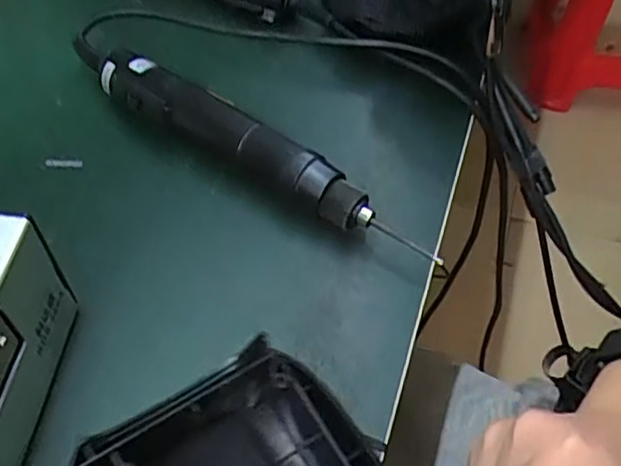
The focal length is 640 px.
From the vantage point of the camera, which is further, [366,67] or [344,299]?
[366,67]

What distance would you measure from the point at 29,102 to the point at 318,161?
0.209m

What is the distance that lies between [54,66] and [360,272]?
0.833 ft

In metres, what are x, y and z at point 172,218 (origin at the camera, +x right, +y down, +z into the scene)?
(-0.078, -0.008, 0.361)

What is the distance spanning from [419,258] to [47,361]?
0.188 m

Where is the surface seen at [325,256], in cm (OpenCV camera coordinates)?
(0.8, 1.3, 34.5)

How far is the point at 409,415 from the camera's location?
487mm

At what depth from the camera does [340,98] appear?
0.441m

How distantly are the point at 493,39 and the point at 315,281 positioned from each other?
0.189 m

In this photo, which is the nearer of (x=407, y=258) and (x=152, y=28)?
(x=407, y=258)

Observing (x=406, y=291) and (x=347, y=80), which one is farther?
(x=347, y=80)

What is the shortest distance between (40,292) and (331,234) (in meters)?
0.148

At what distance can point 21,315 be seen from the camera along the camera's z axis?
0.269 meters

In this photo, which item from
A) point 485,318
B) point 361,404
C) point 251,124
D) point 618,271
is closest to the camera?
point 361,404

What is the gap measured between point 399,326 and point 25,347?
175 millimetres

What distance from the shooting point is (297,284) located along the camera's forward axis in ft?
1.101

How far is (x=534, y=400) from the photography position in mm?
481

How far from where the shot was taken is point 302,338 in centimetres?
31.6

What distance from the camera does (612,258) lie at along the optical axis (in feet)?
3.864

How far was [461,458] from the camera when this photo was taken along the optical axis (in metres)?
0.458

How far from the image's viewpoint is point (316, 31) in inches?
17.87

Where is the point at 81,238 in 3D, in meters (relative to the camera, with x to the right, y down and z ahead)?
(-0.132, 0.003, 0.365)

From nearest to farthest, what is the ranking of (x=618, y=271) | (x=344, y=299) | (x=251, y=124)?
1. (x=344, y=299)
2. (x=251, y=124)
3. (x=618, y=271)
